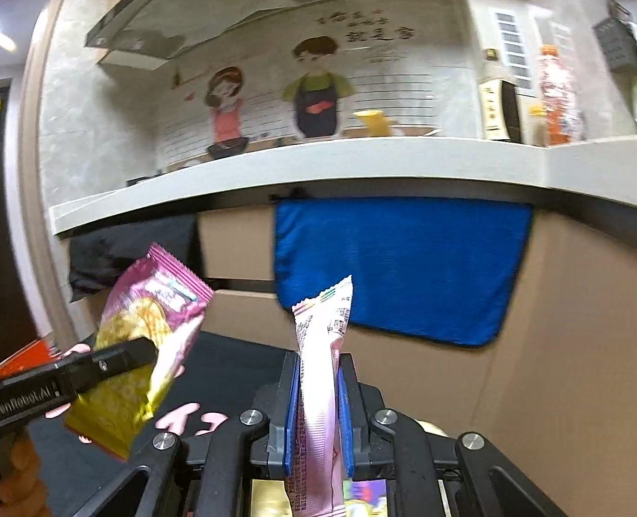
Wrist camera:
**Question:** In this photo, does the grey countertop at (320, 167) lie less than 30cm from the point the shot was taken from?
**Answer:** No.

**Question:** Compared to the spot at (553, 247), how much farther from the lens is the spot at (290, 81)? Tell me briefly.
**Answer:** About 62.1cm.

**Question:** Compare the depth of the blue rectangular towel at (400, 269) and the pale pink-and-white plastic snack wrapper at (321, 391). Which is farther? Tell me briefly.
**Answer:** The more distant is the blue rectangular towel.

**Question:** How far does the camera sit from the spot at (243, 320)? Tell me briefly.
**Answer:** Roughly 52.4cm from the viewpoint.

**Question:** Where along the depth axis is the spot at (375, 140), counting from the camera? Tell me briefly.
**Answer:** Estimated at 33.8cm.

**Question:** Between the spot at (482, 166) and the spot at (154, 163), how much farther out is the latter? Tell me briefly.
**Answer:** Something like 89.5cm.

